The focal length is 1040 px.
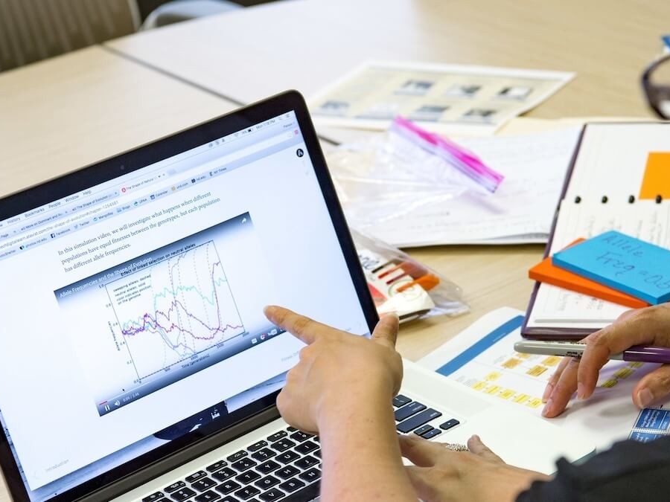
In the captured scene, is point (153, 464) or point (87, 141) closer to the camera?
point (153, 464)

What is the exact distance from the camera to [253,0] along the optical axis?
12.1ft

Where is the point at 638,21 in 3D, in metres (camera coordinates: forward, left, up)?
(1.88, -0.55, 0.42)

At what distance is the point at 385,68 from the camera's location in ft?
6.00

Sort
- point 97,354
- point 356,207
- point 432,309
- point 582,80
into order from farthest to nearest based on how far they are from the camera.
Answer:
point 582,80 → point 356,207 → point 432,309 → point 97,354

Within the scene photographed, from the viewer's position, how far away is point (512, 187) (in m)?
1.36

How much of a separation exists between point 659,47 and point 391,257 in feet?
2.64

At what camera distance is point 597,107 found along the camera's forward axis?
1.57 m

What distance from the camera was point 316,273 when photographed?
978 millimetres

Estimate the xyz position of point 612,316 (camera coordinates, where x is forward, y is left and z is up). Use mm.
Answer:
(1043, -280, -66)

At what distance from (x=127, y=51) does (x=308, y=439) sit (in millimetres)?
1384

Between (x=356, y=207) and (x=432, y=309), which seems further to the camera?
(x=356, y=207)

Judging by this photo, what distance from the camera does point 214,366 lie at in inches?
36.4

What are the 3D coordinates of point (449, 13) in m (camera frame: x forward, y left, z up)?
(2.04, -0.23, 0.47)

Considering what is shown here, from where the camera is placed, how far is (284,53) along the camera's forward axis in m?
1.95

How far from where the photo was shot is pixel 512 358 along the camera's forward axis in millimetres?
1039

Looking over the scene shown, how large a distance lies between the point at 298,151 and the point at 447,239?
0.35 meters

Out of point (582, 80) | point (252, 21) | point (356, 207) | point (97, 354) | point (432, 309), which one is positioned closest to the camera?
point (97, 354)

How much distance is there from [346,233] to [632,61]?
92 cm

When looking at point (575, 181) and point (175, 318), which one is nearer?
point (175, 318)

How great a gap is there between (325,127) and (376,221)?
0.34 meters

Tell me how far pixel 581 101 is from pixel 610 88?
2.6 inches

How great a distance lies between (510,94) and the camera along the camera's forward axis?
166cm
